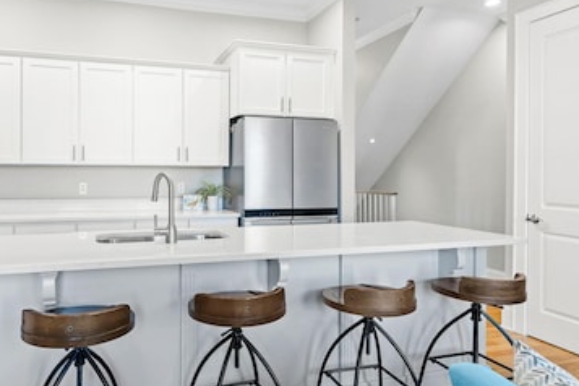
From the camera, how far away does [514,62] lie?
13.2ft

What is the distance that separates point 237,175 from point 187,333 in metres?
2.34

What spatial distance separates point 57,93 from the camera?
4.08m

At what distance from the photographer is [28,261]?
1.82m

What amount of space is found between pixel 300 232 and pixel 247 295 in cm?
74

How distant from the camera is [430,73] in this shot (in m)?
6.45

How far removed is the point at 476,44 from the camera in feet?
20.3

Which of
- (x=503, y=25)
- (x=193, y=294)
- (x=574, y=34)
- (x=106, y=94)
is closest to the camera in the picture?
(x=193, y=294)

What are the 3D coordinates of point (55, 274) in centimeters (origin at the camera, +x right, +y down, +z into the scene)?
(-98, 34, 194)

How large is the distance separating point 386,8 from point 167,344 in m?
4.35

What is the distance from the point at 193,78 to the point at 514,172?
9.42 feet

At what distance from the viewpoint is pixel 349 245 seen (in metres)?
2.39

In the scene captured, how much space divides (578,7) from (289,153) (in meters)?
2.34

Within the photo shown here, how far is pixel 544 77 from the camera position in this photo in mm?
3806

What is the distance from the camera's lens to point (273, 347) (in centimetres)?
248

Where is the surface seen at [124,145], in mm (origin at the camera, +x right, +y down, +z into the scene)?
(-1528, -436, 4323)

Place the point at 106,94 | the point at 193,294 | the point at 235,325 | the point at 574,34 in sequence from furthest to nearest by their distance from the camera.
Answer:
the point at 106,94 → the point at 574,34 → the point at 193,294 → the point at 235,325

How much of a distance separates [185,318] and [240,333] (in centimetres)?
35

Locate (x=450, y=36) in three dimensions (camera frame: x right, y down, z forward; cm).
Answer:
(186, -185, 597)

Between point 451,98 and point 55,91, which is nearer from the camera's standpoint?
point 55,91

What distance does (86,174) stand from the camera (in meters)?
4.46

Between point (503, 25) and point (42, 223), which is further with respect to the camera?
point (503, 25)

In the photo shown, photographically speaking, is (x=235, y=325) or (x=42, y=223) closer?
(x=235, y=325)
